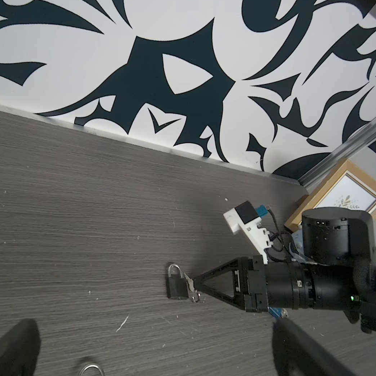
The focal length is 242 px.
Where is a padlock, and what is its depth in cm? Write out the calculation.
Location: (176, 283)
Edges: (176, 264), (178, 299)
Size in pixels = √((178 − 176)² + (299 − 264)²) = 35 px
Physical size ≈ 5.5 cm
Depth = focal length × physical size / size in pixels = 242 × 5.5 / 35 = 38.0 cm
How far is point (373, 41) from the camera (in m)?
0.508
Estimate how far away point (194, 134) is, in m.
0.607
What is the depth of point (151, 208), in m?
0.450
